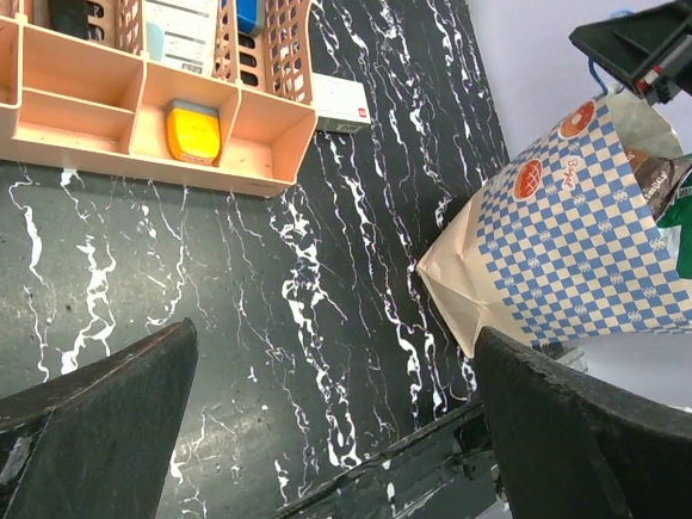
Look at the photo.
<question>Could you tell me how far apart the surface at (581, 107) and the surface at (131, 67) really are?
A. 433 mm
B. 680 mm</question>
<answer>A. 433 mm</answer>
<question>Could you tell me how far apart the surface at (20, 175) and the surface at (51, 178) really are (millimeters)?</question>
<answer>21 mm.</answer>
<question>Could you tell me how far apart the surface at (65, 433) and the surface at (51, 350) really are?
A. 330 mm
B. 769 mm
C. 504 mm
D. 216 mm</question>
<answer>A. 330 mm</answer>
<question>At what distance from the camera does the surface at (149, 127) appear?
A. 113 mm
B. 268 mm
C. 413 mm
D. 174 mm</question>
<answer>C. 413 mm</answer>
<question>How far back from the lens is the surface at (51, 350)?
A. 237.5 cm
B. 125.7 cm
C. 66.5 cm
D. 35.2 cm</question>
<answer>D. 35.2 cm</answer>
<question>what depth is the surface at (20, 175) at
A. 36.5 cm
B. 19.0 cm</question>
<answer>A. 36.5 cm</answer>
